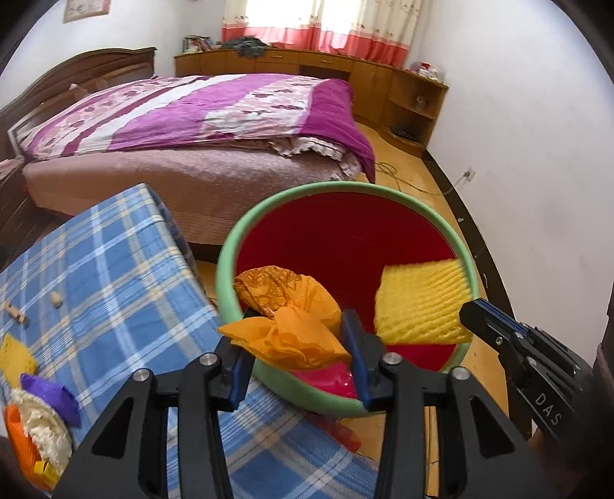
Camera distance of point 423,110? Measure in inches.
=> roughly 69.7in
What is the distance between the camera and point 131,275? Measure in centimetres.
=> roughly 18.8cm
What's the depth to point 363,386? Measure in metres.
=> roughly 0.070m
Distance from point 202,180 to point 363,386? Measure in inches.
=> roughly 24.2in
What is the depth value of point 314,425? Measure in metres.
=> roughly 0.130m
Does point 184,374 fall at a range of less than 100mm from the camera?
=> yes
